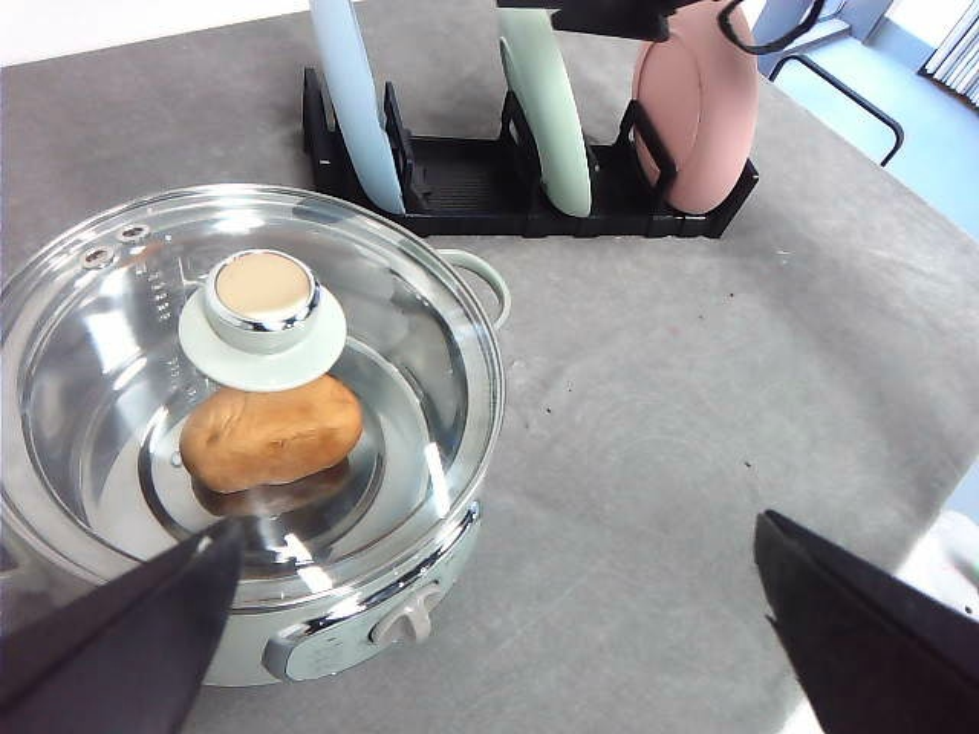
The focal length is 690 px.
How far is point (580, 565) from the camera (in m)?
0.472
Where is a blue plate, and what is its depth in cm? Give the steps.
Location: (355, 100)
Edge pixels: (335, 112), (378, 101)
Apparent size = √((378 − 335)² + (112 − 101)²) = 44 px
Real size ≈ 3.1 cm
Distance = focal length × real size / apparent size = 690 × 3.1 / 44 = 48.6 cm
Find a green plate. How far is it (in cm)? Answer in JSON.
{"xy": [549, 107], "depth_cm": 51.6}
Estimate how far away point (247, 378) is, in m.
0.299
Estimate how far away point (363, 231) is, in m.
0.415
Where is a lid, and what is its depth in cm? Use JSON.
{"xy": [247, 384], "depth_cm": 30.0}
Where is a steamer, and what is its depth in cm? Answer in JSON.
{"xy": [253, 444], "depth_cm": 36.2}
